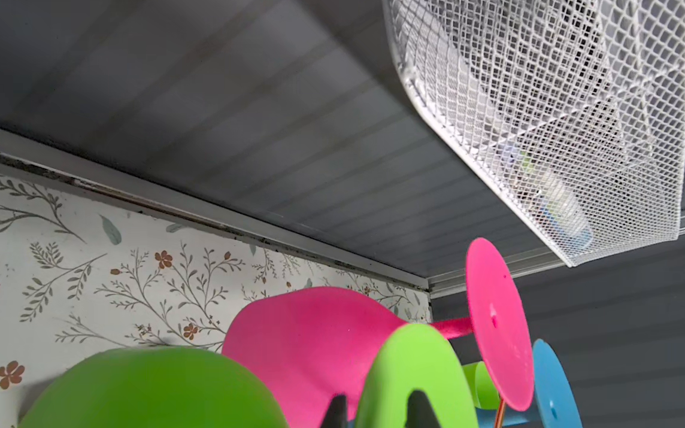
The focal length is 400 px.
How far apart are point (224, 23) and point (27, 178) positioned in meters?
0.225

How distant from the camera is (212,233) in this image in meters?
0.514

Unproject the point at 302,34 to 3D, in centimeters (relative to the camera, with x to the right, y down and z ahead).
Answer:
(-2.9, -12.9, 30.3)

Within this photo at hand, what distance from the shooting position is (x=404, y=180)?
52.0 centimetres

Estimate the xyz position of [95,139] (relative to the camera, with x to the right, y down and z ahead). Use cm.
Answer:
(-23.8, -6.9, 41.1)

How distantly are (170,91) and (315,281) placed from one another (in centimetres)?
35.0

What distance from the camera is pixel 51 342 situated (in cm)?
35.5

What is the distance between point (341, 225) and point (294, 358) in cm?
41.5

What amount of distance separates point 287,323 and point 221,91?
209 mm

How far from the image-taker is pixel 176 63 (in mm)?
325

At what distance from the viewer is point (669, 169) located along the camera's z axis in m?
0.234

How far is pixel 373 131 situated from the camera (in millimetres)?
422

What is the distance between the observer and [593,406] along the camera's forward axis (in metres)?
0.730

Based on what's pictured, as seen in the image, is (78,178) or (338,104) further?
(78,178)

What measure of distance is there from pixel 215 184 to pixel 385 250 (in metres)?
0.365

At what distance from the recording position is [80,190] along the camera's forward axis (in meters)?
0.414

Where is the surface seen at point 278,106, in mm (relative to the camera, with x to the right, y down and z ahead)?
(-58, -95, 377)

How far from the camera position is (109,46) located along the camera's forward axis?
306mm

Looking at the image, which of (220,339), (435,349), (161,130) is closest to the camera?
(435,349)

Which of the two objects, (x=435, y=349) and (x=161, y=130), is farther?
(x=161, y=130)

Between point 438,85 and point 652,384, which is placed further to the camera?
point 652,384

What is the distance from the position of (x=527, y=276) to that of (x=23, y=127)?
0.864 meters

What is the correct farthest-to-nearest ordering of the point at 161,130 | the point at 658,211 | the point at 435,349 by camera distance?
the point at 161,130 → the point at 658,211 → the point at 435,349
